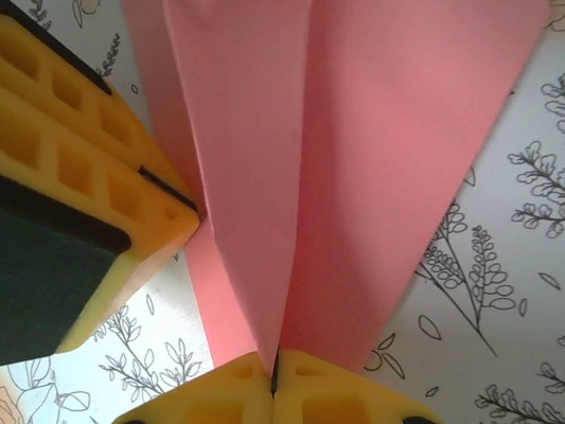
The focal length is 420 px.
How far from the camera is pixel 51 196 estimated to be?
0.195 ft

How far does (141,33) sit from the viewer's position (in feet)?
0.393

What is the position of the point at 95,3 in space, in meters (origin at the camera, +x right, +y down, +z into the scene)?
(-0.057, -0.064, 0.125)

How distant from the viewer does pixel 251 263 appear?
0.345ft

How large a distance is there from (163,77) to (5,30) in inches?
1.83

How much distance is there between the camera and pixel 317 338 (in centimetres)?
10.2

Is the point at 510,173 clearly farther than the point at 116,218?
Yes

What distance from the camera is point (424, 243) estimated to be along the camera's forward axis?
9.8cm

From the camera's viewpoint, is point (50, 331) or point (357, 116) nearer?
point (50, 331)

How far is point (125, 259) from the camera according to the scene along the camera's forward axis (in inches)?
2.70

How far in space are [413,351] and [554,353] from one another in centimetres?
2.9

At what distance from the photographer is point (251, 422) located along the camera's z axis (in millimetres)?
62

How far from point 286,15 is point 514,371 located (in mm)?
100

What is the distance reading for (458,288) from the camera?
95 mm

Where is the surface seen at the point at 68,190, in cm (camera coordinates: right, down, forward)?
(-3.4, -0.3, 6.4)

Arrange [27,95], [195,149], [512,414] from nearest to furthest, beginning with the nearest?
1. [27,95]
2. [512,414]
3. [195,149]

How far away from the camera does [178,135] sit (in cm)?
11.5

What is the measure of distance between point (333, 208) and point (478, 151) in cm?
3.6

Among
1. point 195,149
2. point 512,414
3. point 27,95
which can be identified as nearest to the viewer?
point 27,95

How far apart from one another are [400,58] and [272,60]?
3.2 cm

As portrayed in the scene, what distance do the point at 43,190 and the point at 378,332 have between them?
0.254 feet

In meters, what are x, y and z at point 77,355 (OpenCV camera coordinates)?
(-0.060, 0.042, 0.118)
